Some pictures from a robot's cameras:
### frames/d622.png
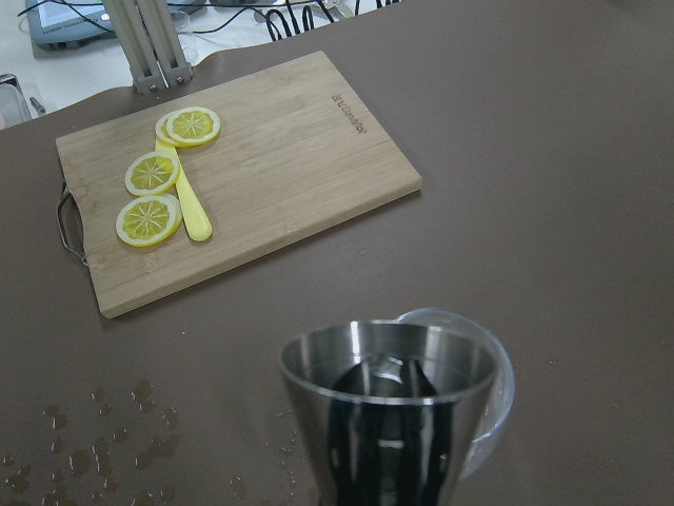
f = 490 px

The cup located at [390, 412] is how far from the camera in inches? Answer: about 8.4 inches
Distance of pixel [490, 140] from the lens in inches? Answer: about 21.4 inches
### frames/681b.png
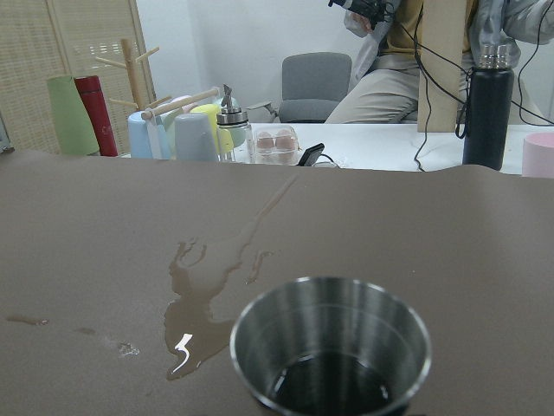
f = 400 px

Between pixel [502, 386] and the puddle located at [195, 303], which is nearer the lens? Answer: pixel [502, 386]
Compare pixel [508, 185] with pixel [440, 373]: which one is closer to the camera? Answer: pixel [440, 373]
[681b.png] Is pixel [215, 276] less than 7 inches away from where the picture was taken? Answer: no
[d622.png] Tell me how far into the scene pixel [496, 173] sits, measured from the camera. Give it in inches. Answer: about 20.4 inches
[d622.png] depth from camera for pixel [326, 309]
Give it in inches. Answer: about 17.3 inches
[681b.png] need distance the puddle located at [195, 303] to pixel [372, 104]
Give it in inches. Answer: about 46.1 inches
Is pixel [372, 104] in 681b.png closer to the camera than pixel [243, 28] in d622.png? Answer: no
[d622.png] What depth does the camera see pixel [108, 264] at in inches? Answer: about 17.8 inches
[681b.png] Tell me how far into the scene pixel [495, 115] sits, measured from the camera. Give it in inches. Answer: about 28.2 inches
